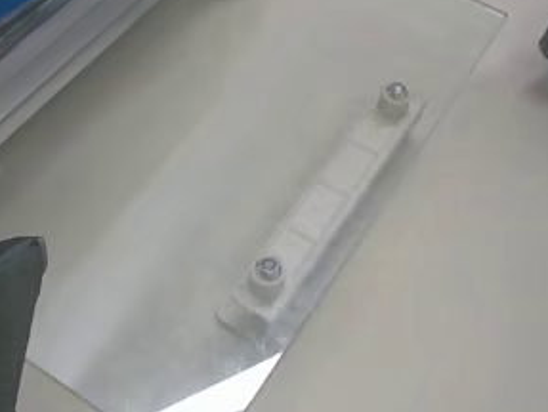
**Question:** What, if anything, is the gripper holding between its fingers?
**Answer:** The gripper does not appear to be holding anything between its fingers.

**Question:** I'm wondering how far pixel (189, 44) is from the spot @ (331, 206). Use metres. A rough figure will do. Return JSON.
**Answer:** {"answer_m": 0.11}

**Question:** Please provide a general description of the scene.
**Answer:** A clear, flat panel with an angled corner rests on or above a pale surface, and a whitish bar-shaped piece is attached to it by screw-like fittings. Dark grey gripper tips appear at the left and right edges of the view. A blue area and a pale, translucent-looking edge are partly visible in the upper left corner.

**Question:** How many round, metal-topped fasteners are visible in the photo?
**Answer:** Two round, metal-topped fasteners are visible.

